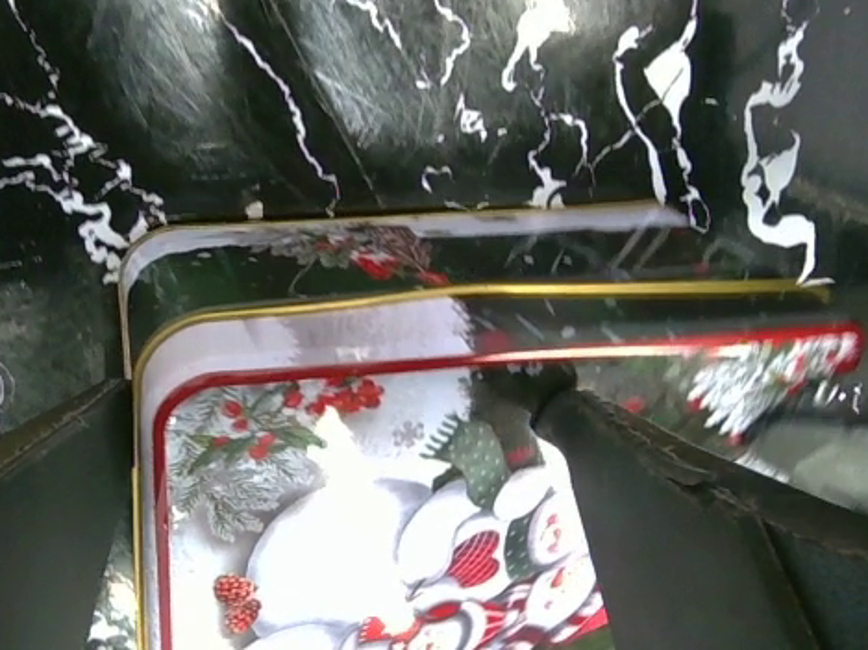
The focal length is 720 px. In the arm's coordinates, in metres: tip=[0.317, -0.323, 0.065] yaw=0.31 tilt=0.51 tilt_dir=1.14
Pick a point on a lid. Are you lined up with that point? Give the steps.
Lid: at (321, 558)
Spot straight below the gripper: (352, 398)
Error right in the image ≈ -0.011 m
Error up in the image ≈ -0.031 m
Image right, in the arm's axes = (cos(yaw), sin(yaw)) = (cos(0.31), sin(0.31)) = (0.952, 0.305)
Image up, in the arm's axes = (-sin(yaw), cos(yaw)) = (-0.305, 0.952)
Move = error right × image right + error up × image up = -0.011 × (0.952, 0.305) + (-0.031) × (-0.305, 0.952) = (-0.001, -0.033) m
Target = tip + move = (0.317, -0.323) + (-0.001, -0.033) = (0.316, -0.356) m
Length of the move = √((-0.001)² + (-0.033)²) = 0.033 m
Lined up (within 0.02 m)? 0.033 ≥ 0.02, so no
